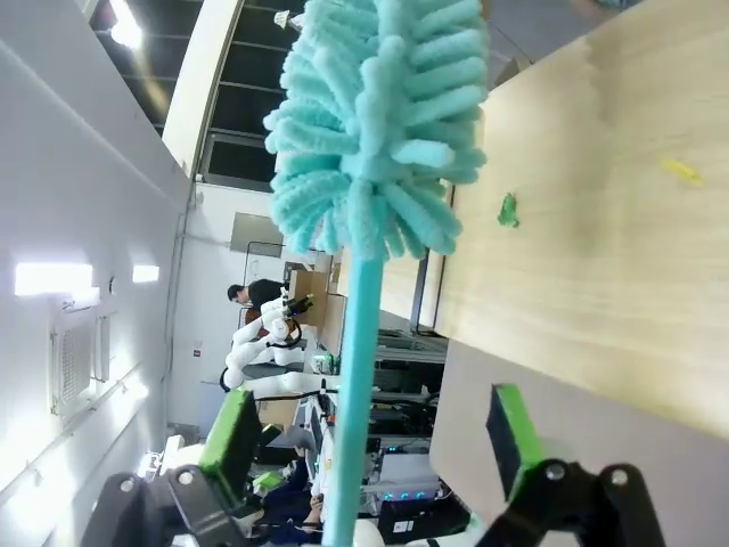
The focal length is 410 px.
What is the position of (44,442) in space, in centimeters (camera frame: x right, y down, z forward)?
(-215.5, 108.6, 203.0)

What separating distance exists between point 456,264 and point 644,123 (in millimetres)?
187

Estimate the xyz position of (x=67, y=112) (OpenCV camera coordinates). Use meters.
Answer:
(-1.705, -0.974, 1.792)

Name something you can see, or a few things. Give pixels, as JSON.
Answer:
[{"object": "duster", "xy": [376, 137]}]

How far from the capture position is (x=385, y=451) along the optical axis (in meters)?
2.43

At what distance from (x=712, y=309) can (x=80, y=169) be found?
2.95 metres

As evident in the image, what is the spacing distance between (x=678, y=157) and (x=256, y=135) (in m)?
6.13

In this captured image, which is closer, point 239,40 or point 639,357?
point 639,357

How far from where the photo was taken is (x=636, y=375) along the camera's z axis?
147mm

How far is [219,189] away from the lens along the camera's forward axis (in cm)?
565.8

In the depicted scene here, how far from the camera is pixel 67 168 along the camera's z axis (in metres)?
2.00

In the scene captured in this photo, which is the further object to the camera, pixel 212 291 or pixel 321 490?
pixel 212 291

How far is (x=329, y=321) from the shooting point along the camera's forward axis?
7.691 ft

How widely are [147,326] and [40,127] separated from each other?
353.5 centimetres

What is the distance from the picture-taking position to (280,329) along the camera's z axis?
2.33 meters

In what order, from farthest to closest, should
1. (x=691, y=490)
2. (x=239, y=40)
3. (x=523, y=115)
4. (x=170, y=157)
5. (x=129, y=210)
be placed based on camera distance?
1. (x=239, y=40)
2. (x=170, y=157)
3. (x=129, y=210)
4. (x=691, y=490)
5. (x=523, y=115)

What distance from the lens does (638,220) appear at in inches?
6.13

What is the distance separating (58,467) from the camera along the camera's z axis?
2192mm
